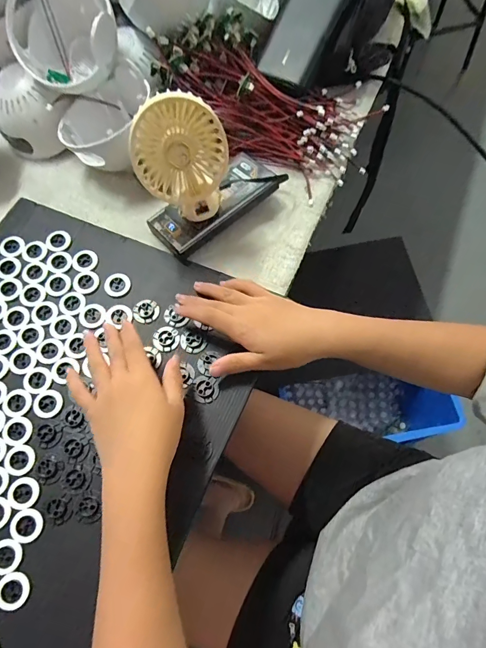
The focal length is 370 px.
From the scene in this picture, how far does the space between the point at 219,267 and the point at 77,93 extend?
0.262 m

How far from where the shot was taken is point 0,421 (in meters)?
0.345

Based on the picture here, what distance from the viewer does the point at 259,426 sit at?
21.25 inches

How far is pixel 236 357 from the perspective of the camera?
348 mm

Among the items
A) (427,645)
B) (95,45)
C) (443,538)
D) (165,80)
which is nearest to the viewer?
(427,645)

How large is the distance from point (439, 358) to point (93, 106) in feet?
1.621

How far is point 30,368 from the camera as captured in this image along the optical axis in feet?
1.217

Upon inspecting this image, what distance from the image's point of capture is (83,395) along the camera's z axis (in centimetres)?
30.7

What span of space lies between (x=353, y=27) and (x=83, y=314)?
50.6 cm

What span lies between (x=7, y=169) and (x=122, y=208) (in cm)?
16.5

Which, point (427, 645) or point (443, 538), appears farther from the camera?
point (443, 538)

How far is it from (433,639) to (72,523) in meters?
0.290

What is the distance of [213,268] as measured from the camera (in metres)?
0.431

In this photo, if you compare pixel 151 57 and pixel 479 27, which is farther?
pixel 479 27

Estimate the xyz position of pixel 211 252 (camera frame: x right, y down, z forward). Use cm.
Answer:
(-3.6, -7.3, 44.0)

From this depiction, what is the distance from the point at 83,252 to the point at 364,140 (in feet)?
1.809

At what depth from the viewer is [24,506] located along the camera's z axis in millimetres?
306

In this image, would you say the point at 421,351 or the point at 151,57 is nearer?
the point at 421,351

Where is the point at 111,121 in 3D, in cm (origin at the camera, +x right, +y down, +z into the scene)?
(-16.3, -24.0, 51.0)

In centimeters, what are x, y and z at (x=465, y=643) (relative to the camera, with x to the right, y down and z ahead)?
(13.1, 18.9, 18.4)

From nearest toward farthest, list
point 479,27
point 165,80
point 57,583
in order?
point 57,583, point 165,80, point 479,27

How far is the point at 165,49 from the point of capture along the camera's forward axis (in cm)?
48.4

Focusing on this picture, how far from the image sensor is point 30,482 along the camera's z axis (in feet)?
1.037
